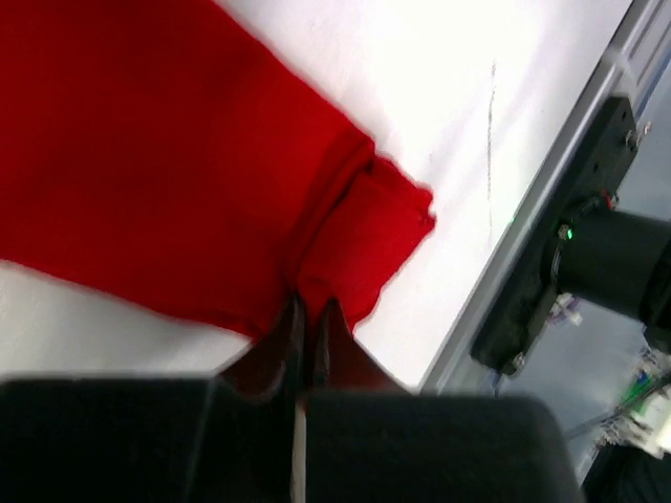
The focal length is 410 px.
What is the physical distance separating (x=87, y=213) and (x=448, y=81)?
0.148 meters

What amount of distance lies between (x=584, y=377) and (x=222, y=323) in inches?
19.35

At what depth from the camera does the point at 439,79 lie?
0.566 feet

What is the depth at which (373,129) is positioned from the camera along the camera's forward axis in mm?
160

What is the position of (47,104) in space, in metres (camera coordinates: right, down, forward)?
(-0.064, -0.034, 0.091)

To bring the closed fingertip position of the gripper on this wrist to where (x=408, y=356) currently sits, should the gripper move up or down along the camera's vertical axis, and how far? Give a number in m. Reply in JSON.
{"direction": "down", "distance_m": 0.040}

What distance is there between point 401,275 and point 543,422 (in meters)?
0.171

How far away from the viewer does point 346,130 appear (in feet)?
0.448

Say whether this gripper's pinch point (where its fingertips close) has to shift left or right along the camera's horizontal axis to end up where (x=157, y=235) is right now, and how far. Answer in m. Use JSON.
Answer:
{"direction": "left", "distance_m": 0.043}

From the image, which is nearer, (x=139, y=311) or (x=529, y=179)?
(x=139, y=311)

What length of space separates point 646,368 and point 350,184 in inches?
28.79

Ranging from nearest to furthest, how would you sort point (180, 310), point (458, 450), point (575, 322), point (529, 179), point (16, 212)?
point (458, 450), point (16, 212), point (180, 310), point (529, 179), point (575, 322)

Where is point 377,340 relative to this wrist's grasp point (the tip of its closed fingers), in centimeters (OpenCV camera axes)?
(2.8, 2.6, 5.9)

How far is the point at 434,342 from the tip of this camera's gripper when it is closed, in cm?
12.0

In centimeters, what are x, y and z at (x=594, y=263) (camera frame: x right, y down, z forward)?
(15.8, 0.6, 24.6)

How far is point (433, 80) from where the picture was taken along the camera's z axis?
6.72 inches

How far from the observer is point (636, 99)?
296 millimetres

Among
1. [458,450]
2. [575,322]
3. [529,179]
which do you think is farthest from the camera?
[575,322]

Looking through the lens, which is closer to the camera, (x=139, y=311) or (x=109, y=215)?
(x=109, y=215)

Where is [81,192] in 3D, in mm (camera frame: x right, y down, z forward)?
(-62, -15, 100)

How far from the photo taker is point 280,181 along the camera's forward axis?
12.9 cm

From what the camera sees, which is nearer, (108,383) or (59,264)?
(108,383)

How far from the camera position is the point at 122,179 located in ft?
0.344

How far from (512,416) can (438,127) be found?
0.169m

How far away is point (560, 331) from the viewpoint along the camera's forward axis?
36.9 cm

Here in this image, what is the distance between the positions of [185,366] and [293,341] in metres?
0.067

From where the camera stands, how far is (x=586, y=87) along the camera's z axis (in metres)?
0.256
